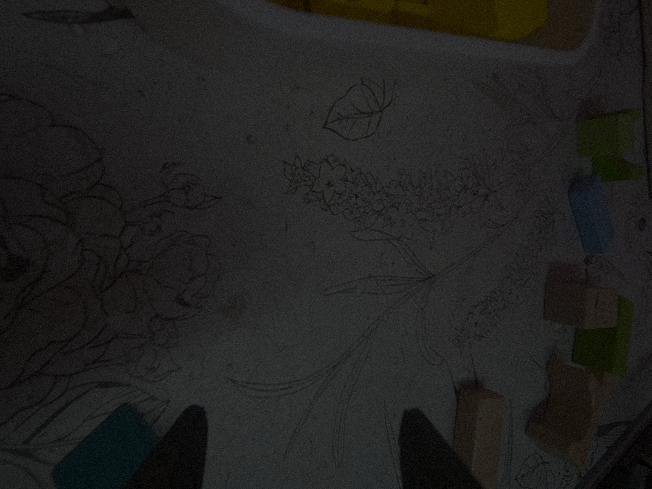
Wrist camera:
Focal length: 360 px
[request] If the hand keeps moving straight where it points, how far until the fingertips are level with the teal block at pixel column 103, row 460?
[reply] 1.3 cm
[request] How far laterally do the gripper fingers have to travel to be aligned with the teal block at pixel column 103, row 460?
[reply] 6.8 cm to the left
